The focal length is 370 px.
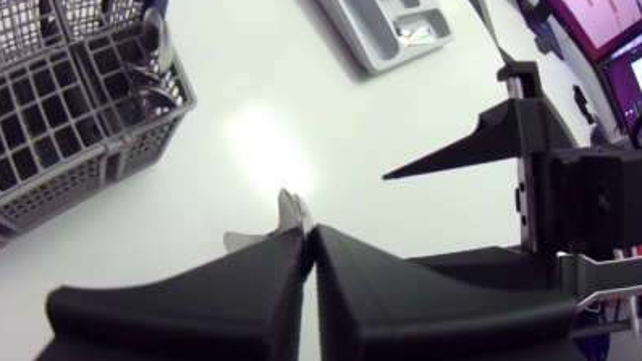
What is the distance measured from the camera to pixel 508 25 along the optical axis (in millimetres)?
960

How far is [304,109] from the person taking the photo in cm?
42.0

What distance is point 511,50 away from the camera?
900 mm

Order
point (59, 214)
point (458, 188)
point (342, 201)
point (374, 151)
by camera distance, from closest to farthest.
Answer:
point (59, 214) → point (342, 201) → point (374, 151) → point (458, 188)

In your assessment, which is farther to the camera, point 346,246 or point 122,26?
point 122,26

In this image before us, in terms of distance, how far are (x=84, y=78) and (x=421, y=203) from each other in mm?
425

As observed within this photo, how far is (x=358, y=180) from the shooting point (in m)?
0.437

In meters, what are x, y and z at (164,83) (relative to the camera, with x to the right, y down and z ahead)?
(-0.097, -0.058, 0.205)

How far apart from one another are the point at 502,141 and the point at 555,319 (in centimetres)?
15.2

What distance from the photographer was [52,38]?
0.169 metres

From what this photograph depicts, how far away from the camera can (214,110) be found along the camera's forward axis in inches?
13.99

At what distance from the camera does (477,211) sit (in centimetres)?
56.2

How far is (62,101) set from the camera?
0.167 m

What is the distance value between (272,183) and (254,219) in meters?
0.043

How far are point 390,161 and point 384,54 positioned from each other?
17.0cm

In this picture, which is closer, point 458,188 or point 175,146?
point 175,146

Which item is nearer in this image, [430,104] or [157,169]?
[157,169]

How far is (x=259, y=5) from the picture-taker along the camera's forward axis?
1.391 ft

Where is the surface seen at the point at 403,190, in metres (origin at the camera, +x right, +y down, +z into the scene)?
(0.109, 0.014, 0.475)

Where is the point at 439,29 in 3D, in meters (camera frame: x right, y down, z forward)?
(0.229, -0.283, 0.634)

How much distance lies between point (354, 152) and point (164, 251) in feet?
0.828

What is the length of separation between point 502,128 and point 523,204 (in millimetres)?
54

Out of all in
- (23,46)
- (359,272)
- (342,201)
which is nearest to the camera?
(359,272)
